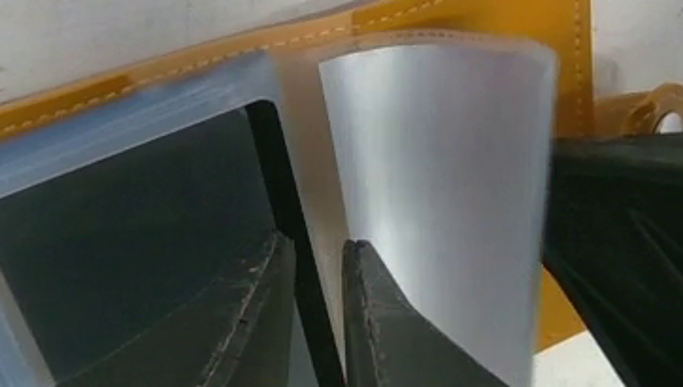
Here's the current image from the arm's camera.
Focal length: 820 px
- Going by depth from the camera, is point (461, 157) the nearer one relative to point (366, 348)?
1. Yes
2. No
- 2
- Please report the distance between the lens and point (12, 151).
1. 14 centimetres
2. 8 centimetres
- 1
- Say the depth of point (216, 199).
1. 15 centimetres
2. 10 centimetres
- 1
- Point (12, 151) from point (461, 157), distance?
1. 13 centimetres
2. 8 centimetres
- 2
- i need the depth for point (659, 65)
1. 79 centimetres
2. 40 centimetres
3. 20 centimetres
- 3
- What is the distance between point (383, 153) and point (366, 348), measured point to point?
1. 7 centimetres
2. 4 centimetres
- 1
